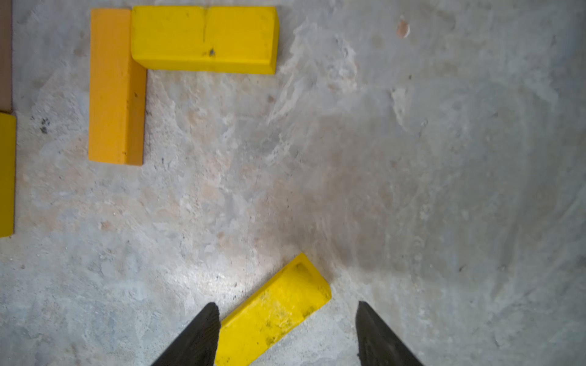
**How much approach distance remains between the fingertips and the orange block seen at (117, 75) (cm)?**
8.9 cm

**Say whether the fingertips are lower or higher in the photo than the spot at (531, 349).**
Higher

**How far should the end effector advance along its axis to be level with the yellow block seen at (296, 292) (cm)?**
2.8 cm

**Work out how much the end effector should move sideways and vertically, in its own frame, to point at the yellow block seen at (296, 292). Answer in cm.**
0.7 cm right and 2.2 cm down

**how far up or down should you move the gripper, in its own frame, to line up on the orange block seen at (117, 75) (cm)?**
9.3 cm up

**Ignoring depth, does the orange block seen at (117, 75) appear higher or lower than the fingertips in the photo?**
Higher

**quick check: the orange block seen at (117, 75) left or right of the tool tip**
Left

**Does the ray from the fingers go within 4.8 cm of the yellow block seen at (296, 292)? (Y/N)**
Y

